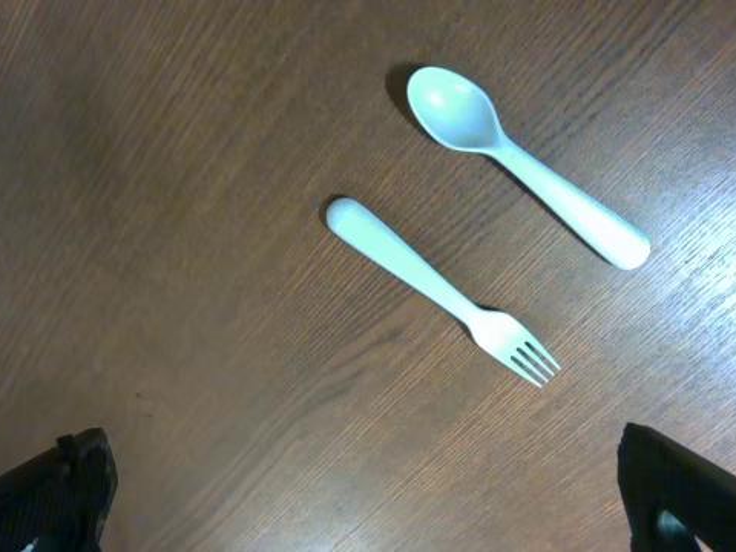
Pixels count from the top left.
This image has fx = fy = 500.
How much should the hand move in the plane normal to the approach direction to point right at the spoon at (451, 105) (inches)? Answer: right 2.0 in / up 1.7 in
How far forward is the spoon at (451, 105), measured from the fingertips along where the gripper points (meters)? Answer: 0.201 m
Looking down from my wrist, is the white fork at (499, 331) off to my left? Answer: no
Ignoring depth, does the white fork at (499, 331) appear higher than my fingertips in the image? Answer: yes
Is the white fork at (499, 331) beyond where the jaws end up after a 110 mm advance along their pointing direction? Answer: yes
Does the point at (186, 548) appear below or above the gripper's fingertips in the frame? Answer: below
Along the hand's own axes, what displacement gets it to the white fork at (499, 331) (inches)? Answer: right 3.3 in / down 3.2 in / forward 7.1 in
